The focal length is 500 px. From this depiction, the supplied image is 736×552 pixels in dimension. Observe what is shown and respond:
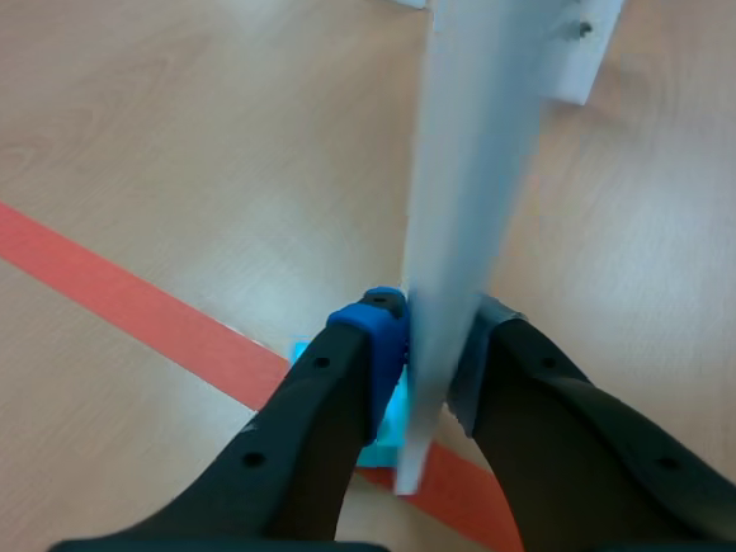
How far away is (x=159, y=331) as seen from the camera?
177 millimetres

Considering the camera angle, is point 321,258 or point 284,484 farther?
point 321,258

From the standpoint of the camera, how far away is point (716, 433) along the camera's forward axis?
150mm

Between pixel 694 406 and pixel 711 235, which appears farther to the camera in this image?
pixel 711 235

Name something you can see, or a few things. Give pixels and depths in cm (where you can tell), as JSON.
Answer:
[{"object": "leaf card", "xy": [479, 163], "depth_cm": 6.5}, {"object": "cyan brick", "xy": [380, 439]}]

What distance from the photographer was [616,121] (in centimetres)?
24.5

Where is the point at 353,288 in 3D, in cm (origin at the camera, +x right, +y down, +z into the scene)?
(-0.5, 0.5, 18.7)

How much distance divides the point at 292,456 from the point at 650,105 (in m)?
0.265

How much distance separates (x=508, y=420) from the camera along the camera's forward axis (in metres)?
0.096

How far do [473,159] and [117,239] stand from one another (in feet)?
0.591

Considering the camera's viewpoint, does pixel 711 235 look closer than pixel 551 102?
Yes

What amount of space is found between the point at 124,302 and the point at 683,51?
1.053ft

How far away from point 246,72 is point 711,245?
0.240m

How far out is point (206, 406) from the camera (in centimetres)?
16.0

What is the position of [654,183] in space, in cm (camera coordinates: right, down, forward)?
(12.7, -4.1, 21.8)

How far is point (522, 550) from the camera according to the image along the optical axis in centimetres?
13.3

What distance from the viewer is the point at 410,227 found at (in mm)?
197

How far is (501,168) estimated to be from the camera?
0.065m
